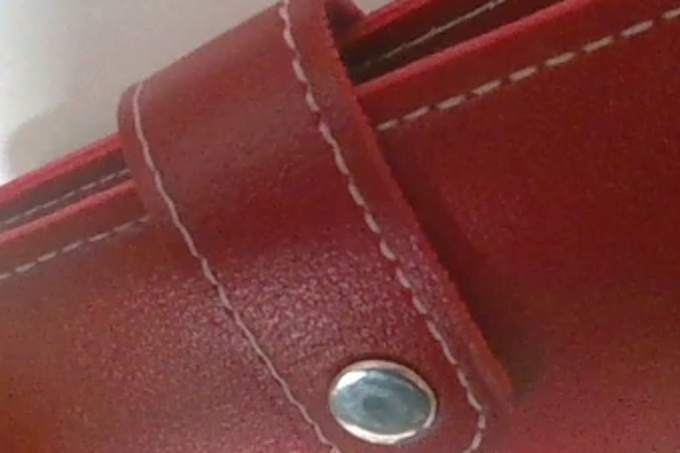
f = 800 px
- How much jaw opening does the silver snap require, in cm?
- 1.0 cm
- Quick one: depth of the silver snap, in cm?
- 7.4 cm
